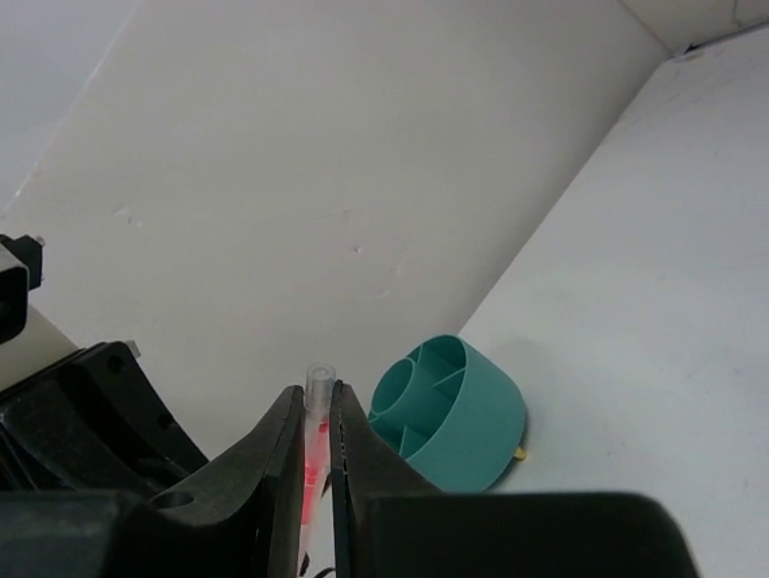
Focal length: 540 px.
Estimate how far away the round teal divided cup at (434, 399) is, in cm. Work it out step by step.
Real size ≈ 13.9 cm
Edges: (393, 365), (509, 462)
Size in pixels = √((509 - 393)² + (462 - 365)²) = 151 px
Depth = focal length · real size / size in pixels = 540 · 13.9 / 151 = 49.7 cm
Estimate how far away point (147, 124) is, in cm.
63.4
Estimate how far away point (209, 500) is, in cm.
7.2
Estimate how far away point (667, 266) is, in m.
0.464
